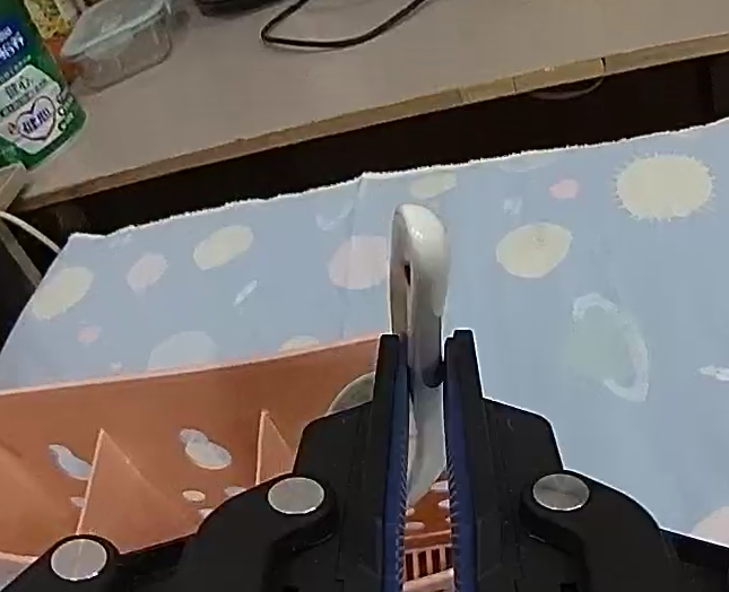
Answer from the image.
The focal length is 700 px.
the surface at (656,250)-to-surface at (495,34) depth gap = 7.6 inches
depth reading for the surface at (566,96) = 22.5 inches
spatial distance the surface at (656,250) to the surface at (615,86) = 11.0 inches
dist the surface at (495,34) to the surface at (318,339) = 12.9 inches
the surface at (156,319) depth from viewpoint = 18.3 inches
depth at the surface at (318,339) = 16.0 inches
